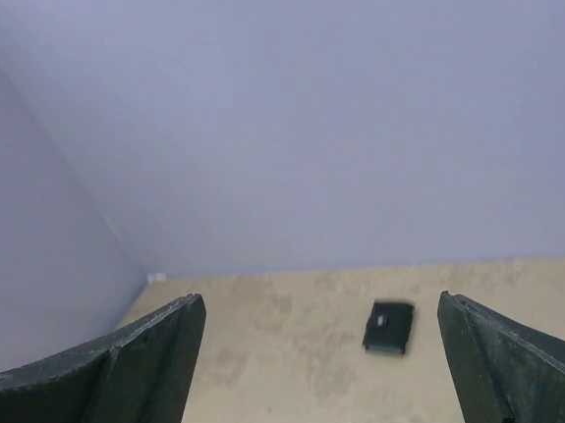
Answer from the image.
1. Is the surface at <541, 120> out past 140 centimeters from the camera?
No.
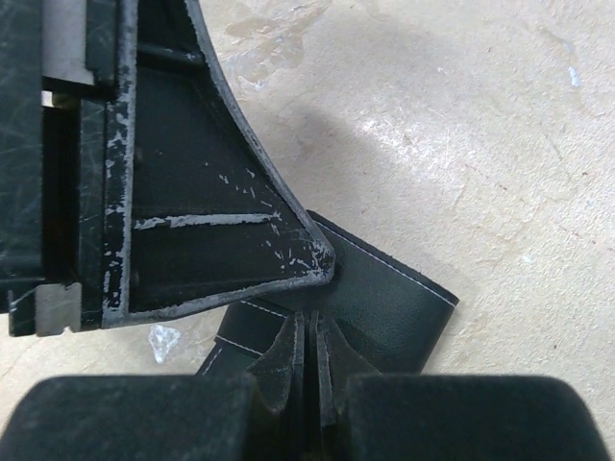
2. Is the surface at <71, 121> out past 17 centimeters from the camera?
No.
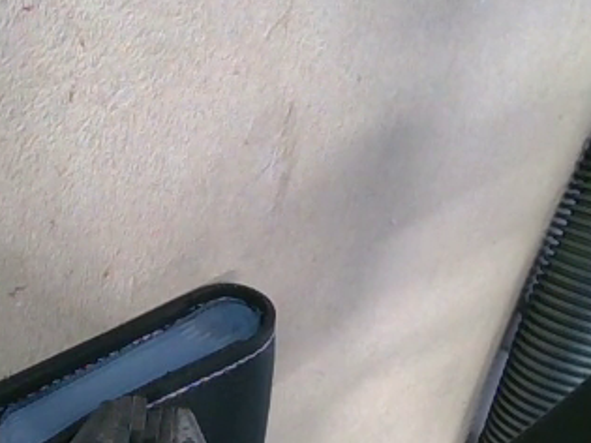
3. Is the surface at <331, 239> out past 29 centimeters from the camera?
No.
